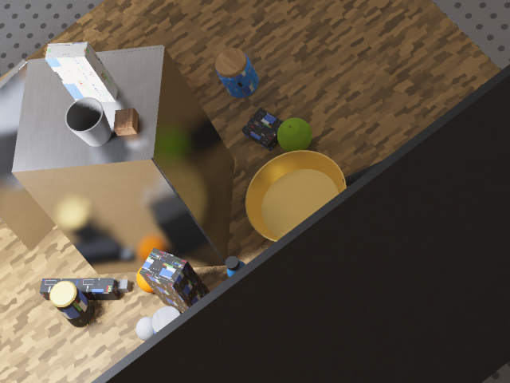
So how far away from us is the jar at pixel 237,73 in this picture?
Approximately 4.14m
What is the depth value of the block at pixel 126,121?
Approximately 3.63m
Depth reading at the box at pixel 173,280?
Approximately 3.85m
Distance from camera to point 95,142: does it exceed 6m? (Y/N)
N
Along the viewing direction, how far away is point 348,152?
Approximately 4.07m
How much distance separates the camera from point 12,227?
Approximately 4.10m
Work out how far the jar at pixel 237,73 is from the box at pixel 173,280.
Approximately 0.58m
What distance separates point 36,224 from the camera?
Approximately 4.16m
